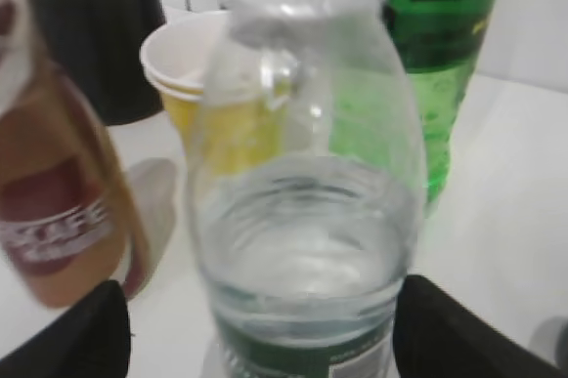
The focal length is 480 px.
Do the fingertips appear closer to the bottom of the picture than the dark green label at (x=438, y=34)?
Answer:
Yes.
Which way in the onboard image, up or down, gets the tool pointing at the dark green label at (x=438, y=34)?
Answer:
I'd say up.
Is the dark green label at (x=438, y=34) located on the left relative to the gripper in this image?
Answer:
no
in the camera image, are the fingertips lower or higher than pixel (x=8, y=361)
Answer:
The fingertips are higher in the camera image.
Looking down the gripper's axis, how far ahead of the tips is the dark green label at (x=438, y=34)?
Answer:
Roughly 74 mm ahead of the tips.
